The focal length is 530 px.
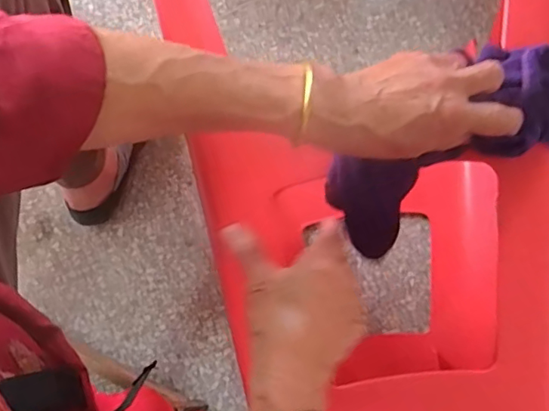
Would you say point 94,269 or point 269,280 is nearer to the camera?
point 269,280

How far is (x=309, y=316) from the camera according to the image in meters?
0.335

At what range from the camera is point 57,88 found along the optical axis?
272 mm

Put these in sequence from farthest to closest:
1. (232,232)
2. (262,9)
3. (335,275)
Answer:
(262,9), (232,232), (335,275)

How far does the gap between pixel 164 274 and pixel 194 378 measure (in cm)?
15.3

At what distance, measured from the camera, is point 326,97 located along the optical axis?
343mm

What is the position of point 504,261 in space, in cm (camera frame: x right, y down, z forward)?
(19.2, 4.7, 43.6)

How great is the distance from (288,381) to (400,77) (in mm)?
213

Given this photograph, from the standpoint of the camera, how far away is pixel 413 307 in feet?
2.431

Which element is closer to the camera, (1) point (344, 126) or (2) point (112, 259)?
(1) point (344, 126)

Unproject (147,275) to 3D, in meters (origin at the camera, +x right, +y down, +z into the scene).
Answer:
(-0.185, 0.102, 0.776)

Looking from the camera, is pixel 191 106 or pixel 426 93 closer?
pixel 191 106

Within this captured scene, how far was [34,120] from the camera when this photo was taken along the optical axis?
27.5 cm

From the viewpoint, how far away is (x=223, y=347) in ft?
2.455

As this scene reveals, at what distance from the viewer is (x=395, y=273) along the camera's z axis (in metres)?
0.755

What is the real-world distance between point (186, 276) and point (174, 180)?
148 mm

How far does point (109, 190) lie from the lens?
72.6 cm

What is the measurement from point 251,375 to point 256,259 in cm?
8.3

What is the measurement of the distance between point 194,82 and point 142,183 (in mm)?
525

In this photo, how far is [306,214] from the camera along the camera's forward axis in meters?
0.471

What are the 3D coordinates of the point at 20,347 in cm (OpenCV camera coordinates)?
(-17.4, 9.7, 36.6)

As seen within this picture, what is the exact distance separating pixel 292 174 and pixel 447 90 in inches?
6.47

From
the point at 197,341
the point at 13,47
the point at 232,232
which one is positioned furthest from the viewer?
the point at 197,341
